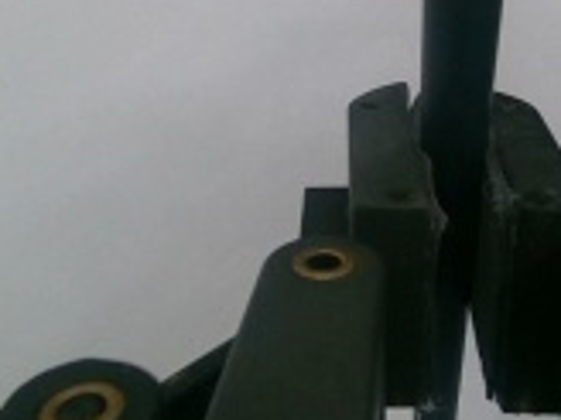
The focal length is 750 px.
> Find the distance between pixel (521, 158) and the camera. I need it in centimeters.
About 8.6 cm.
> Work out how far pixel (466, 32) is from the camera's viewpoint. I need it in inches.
3.1 in from the camera.
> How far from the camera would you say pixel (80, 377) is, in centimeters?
6.5 cm from the camera.
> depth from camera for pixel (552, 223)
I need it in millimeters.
It's 77 mm away.
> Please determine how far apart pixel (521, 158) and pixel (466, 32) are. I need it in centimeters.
approx 1.8 cm
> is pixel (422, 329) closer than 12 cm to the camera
Yes.
